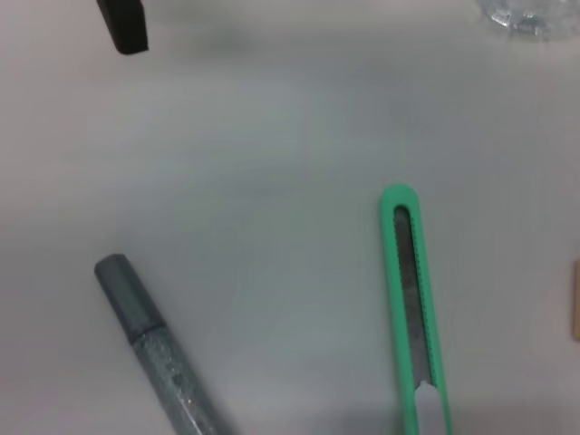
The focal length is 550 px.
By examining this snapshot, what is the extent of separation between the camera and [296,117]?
23.8 cm

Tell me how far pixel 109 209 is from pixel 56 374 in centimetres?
6.4

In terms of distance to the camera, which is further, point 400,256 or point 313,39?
point 313,39

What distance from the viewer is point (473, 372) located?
0.20 m

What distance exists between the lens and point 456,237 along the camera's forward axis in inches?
8.53

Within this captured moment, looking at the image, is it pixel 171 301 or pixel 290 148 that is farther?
pixel 290 148

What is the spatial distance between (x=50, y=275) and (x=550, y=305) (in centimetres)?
18.8

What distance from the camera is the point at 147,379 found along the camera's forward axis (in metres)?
0.19

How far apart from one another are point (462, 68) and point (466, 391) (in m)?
0.14

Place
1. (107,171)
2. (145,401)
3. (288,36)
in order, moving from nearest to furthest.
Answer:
(145,401) → (107,171) → (288,36)

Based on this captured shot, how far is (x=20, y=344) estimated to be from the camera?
0.650 ft

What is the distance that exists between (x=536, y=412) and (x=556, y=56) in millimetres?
157

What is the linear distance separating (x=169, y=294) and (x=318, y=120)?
9.6cm

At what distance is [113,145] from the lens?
0.23 meters

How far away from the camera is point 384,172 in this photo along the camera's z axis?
0.747 feet

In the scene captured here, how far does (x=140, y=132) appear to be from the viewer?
0.23 metres

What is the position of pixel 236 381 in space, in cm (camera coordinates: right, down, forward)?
(-2.1, 5.7, 19.4)

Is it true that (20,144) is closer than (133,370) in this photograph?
No

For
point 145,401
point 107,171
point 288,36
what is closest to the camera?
point 145,401

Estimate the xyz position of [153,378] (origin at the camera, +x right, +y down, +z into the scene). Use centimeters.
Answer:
(-4.8, 5.4, 18.7)

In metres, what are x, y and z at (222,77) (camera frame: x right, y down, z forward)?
(-0.033, -0.063, 0.245)

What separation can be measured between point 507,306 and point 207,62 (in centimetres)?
16.3

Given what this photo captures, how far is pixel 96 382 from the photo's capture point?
0.635 feet
